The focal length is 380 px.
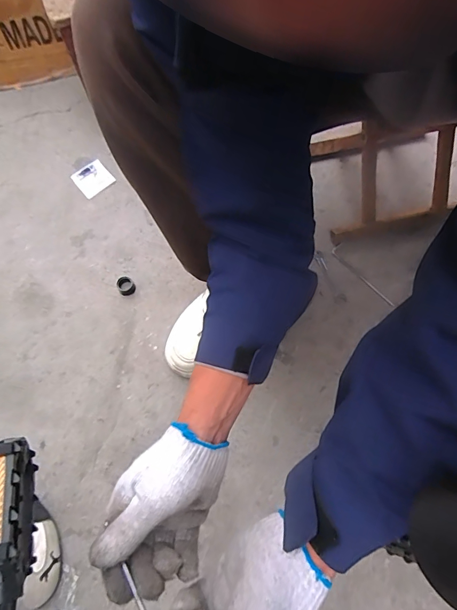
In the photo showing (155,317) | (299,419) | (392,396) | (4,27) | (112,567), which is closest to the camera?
(392,396)

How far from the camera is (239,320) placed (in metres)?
0.378

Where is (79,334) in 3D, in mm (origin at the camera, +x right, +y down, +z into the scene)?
(-280, 55, 718)

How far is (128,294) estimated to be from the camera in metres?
0.743

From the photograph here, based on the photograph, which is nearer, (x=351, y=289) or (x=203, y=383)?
(x=203, y=383)

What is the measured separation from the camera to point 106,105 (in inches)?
13.27

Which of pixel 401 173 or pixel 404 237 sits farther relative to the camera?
pixel 401 173

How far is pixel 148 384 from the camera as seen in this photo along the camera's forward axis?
2.237 feet

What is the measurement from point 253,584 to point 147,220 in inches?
26.37

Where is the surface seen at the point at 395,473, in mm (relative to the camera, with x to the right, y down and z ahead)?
(114, 115, 260)

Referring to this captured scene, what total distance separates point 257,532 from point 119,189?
0.717 metres

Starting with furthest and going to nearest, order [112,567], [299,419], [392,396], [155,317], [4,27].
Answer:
1. [4,27]
2. [155,317]
3. [299,419]
4. [112,567]
5. [392,396]

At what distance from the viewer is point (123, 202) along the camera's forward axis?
81.0cm

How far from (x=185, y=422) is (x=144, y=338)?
0.369 m

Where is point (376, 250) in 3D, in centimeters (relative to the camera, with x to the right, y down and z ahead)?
(30.7, -11.4, 79.5)

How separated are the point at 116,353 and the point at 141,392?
8.6cm

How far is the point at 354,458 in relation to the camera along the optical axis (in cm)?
27.5

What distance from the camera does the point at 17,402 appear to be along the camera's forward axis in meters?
0.671

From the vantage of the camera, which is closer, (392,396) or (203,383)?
(392,396)

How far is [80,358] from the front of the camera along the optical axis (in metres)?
0.701

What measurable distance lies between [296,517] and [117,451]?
422 mm

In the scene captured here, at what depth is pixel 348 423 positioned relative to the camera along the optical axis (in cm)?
28.9

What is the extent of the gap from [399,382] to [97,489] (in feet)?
1.768
